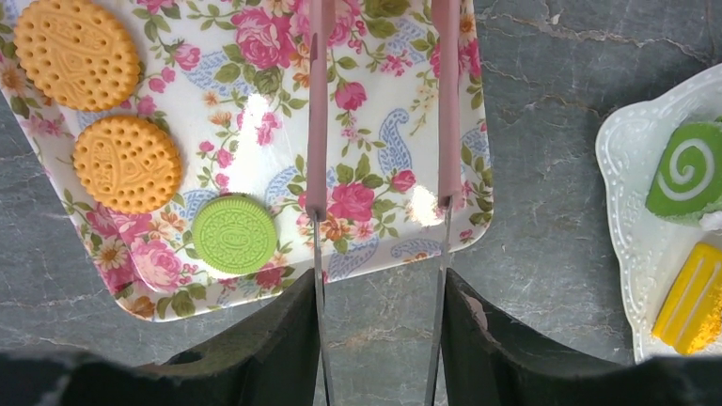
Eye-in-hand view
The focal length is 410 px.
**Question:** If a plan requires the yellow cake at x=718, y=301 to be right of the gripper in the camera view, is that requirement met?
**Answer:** Yes.

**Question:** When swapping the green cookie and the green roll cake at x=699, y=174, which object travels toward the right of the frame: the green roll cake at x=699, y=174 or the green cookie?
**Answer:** The green cookie.

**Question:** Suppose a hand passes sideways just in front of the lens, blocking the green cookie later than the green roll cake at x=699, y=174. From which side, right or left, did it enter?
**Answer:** Right.

